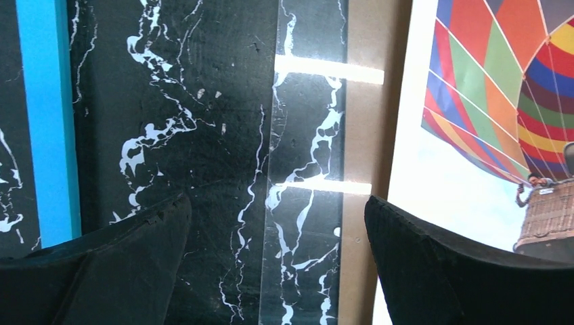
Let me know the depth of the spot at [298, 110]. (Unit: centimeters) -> 21.0
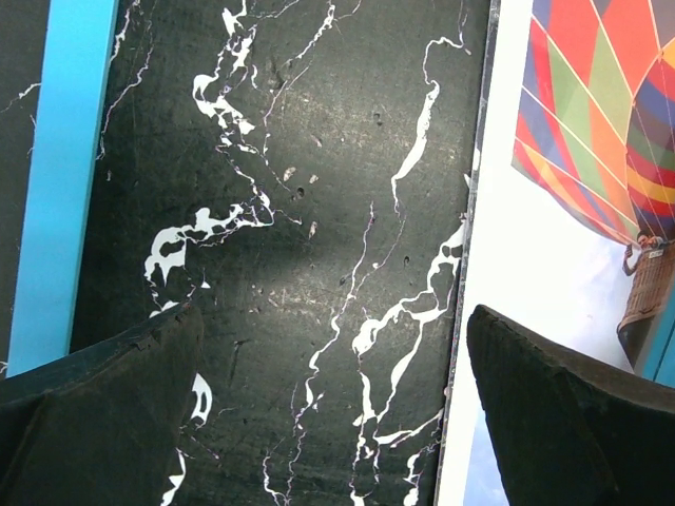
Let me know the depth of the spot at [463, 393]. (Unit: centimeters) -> 25.2
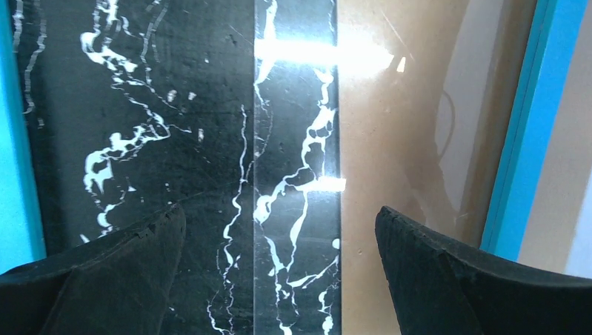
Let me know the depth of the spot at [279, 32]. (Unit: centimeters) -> 19.0
